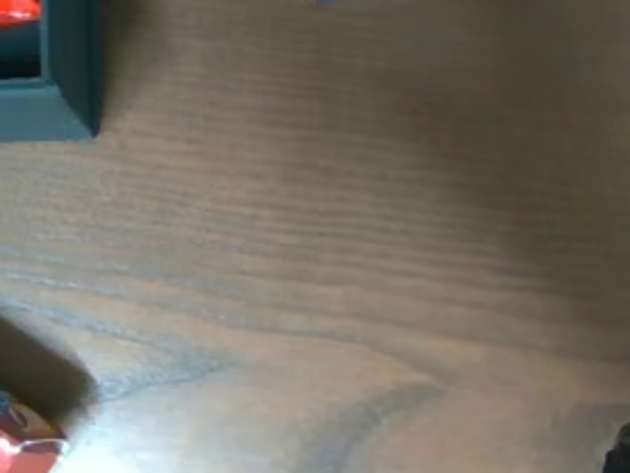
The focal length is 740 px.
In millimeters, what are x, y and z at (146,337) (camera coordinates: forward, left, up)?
(271, 63, -38)

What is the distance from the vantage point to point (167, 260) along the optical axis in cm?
27.4

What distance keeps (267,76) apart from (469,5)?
0.285 feet

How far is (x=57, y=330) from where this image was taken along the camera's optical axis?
0.266 m

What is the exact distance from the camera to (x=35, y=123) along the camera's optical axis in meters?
0.233

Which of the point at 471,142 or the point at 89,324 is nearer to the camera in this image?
the point at 89,324

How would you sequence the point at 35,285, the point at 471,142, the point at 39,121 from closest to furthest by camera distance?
the point at 39,121 < the point at 35,285 < the point at 471,142

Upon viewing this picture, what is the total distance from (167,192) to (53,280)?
5.4 centimetres

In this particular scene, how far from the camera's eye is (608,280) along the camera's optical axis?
301 millimetres

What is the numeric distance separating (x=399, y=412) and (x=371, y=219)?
0.074 metres

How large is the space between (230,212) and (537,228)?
12.0 cm

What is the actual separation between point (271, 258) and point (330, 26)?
94 millimetres

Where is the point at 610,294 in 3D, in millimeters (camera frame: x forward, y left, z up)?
(301, -114, -22)

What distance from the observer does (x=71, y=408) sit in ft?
0.870

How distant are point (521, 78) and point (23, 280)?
0.209 m

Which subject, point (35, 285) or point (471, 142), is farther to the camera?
point (471, 142)

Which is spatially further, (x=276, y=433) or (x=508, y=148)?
(x=508, y=148)

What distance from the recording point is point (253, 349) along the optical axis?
0.910 feet

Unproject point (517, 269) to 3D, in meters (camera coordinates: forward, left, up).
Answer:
(0.296, -0.077, -0.012)

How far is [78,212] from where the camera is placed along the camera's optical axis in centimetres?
27.0

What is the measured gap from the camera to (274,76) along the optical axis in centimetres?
28.5

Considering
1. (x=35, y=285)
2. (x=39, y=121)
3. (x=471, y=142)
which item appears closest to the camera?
(x=39, y=121)

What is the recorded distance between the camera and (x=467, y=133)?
296 millimetres
